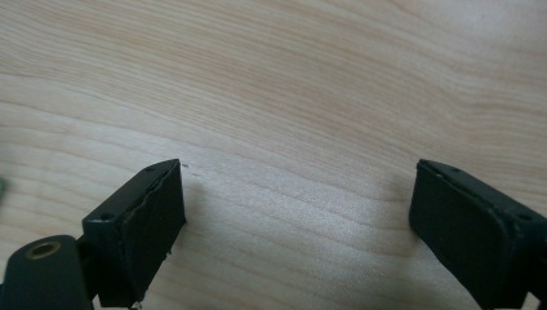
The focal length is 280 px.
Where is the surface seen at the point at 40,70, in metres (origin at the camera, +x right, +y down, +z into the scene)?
(-0.102, -0.037, 0.122)

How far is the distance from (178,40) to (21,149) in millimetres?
77

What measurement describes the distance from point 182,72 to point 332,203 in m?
0.083

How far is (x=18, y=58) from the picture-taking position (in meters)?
0.124

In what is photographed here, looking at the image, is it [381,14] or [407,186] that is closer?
[407,186]

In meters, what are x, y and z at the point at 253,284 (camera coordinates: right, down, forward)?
(-0.007, 0.044, 0.094)

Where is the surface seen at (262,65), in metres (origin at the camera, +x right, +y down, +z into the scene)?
(-0.005, -0.039, 0.122)

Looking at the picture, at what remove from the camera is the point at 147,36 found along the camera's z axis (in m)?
0.127

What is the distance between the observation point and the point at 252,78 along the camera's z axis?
120 mm

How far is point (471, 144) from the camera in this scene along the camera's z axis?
109 millimetres

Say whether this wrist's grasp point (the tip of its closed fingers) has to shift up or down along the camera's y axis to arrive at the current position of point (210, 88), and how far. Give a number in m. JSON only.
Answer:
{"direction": "up", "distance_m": 0.034}

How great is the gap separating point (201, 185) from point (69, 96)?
0.233 feet

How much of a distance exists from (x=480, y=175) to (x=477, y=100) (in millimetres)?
32

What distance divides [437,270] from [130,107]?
131 millimetres

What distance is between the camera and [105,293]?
0.201 feet

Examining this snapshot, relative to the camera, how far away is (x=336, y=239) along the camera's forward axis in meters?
0.099

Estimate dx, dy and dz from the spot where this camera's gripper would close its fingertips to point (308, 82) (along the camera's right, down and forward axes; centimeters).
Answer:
(0.6, -3.7, 0.6)

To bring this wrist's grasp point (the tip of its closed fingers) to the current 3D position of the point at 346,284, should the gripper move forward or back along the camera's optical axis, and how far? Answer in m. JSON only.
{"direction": "back", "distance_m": 0.019}

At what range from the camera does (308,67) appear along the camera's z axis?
0.121 m

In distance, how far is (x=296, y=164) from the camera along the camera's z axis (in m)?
0.107

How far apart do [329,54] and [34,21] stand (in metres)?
0.138

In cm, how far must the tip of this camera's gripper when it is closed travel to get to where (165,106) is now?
6.0

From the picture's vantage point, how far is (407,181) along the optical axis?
0.105 m

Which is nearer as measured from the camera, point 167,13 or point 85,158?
point 85,158
